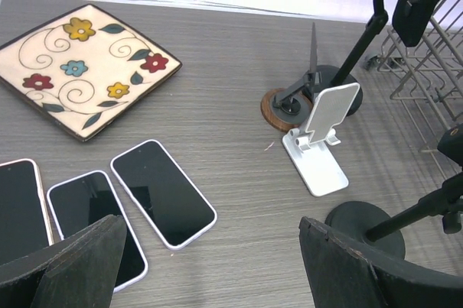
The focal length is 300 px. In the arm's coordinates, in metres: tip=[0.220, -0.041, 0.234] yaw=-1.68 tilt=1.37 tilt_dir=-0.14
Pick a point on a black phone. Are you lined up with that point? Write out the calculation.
Black phone: at (11, 223)
Going straight down, the gripper lands at: (185, 292)
Error right in the image ≈ -0.200 m
Error up in the image ≈ 0.069 m
Image right, in the arm's axes = (cos(yaw), sin(yaw)) = (cos(-1.68), sin(-1.68)) = (-0.109, -0.994)
Image up, in the arm's axes = (-sin(yaw), cos(yaw)) = (0.994, -0.109)
Move = error right * image right + error up * image up = -0.200 * (-0.109, -0.994) + 0.069 * (0.994, -0.109) = (0.090, 0.191) m
Goal = tip + move = (0.220, -0.041) + (0.090, 0.191) = (0.310, 0.150) m
Length of the move = sqrt(0.090^2 + 0.191^2) = 0.211 m
Lined up (within 0.02 m)? 0.211 >= 0.02, so no
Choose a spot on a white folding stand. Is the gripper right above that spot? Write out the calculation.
White folding stand: at (321, 172)
Going straight down, the gripper lands at: (185, 292)
Error right in the image ≈ 0.191 m
Error up in the image ≈ 0.172 m
Image right, in the arm's axes = (cos(yaw), sin(yaw)) = (cos(-1.68), sin(-1.68)) = (-0.109, -0.994)
Image up, in the arm's axes = (-sin(yaw), cos(yaw)) = (0.994, -0.109)
Move = error right * image right + error up * image up = 0.191 * (-0.109, -0.994) + 0.172 * (0.994, -0.109) = (0.150, -0.209) m
Goal = tip + move = (0.220, -0.041) + (0.150, -0.209) = (0.370, -0.250) m
Length of the move = sqrt(0.150^2 + (-0.209)^2) = 0.257 m
Lined up (within 0.02 m)? 0.257 >= 0.02, so no
